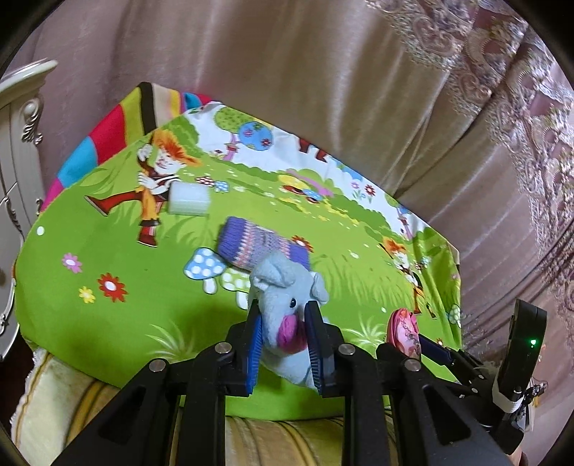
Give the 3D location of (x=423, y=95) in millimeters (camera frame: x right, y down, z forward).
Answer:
(359, -390, 378)

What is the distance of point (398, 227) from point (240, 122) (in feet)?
1.897

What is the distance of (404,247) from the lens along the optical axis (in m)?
0.597

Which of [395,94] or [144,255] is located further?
[395,94]

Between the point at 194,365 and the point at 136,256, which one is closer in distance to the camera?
the point at 194,365

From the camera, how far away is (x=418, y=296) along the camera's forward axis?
0.453m

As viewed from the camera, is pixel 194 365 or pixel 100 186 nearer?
pixel 194 365

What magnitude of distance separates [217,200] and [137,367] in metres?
0.271

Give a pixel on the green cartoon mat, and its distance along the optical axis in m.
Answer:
(108, 222), 0.203 m

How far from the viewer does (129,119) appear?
22.5 cm

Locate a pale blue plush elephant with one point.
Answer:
[287, 304]

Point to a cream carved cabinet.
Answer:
[18, 143]

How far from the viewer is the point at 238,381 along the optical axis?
0.065 metres

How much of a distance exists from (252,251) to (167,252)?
10.4 cm

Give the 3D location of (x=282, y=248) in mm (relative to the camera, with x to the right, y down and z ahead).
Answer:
(-1, 1, 293)

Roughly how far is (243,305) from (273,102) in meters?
0.499

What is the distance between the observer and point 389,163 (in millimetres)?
595

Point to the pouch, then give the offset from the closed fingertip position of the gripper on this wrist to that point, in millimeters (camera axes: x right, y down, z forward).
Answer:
(403, 330), offset (112, 42, 42)

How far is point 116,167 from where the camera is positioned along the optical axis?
231mm

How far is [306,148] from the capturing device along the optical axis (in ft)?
1.913

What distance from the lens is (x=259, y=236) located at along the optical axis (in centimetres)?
29.1
